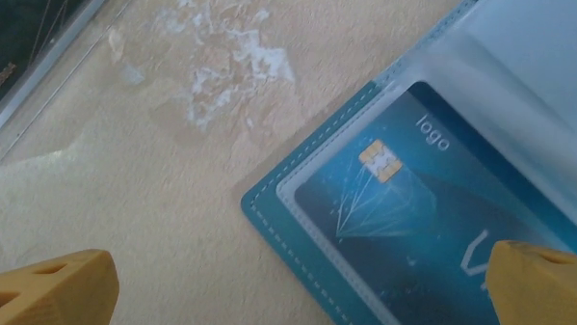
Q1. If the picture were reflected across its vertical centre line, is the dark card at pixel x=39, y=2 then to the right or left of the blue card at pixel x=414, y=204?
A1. right

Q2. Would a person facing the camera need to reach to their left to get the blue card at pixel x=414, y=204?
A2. yes

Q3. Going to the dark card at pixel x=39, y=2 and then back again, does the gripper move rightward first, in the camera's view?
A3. no

